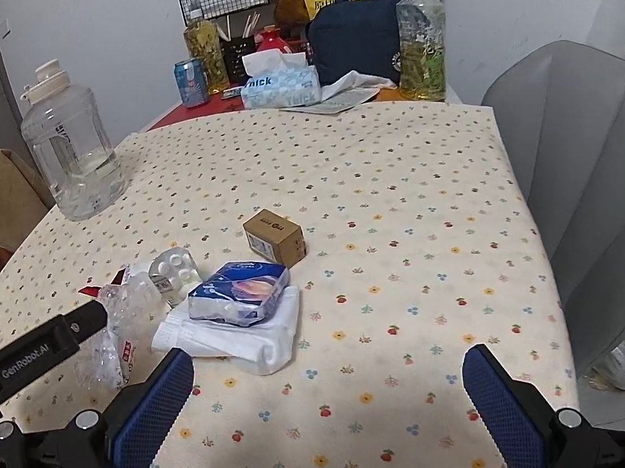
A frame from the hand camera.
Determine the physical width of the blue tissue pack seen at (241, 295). 6.2 centimetres
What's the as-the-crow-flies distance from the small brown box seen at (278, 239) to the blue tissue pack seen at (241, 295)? 6.3 centimetres
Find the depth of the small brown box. 26.2 centimetres
